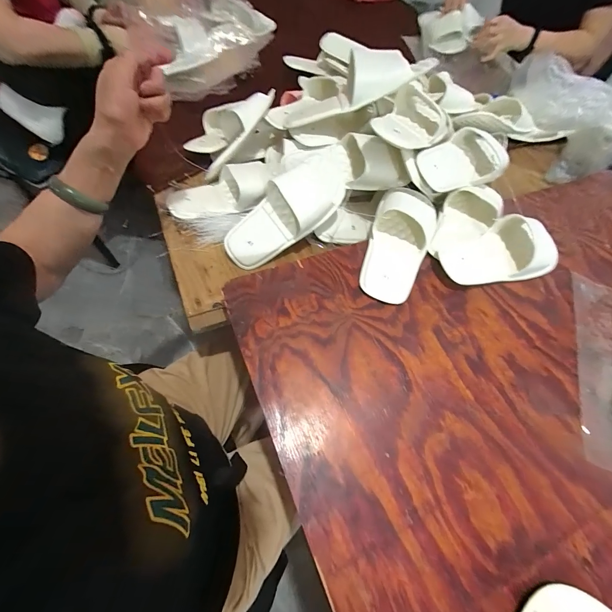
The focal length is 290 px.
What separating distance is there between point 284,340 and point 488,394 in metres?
0.277

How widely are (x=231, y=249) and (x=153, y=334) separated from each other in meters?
0.764

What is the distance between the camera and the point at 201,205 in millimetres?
520

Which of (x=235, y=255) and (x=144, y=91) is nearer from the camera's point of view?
(x=144, y=91)

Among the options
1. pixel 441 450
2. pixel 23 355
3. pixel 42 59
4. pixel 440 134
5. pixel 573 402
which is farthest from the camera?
pixel 42 59

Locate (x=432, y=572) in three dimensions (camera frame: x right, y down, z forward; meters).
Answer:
(0.126, 0.263, 0.287)

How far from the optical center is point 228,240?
0.487 m

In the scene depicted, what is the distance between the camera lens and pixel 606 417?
0.380 metres

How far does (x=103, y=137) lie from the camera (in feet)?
1.155

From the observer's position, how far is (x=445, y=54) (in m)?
0.965

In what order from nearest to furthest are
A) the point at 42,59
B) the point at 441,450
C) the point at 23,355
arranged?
the point at 23,355
the point at 441,450
the point at 42,59

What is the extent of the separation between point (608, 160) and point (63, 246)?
3.509 feet

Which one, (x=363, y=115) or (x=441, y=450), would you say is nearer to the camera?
(x=441, y=450)

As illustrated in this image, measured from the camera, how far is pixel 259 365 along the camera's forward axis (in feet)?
1.215

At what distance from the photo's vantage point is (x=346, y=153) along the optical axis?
20.81 inches

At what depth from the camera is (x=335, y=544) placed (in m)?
0.289

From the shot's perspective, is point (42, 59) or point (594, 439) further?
point (42, 59)

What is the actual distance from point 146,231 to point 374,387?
1.254m

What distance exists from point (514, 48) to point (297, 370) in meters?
1.348

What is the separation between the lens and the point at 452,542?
0.300 meters

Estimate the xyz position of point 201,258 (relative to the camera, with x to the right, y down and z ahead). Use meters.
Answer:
(-0.186, -0.084, 0.513)

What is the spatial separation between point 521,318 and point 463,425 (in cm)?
20.2

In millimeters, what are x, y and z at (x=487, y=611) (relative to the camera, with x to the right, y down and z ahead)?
(171, 288, 273)
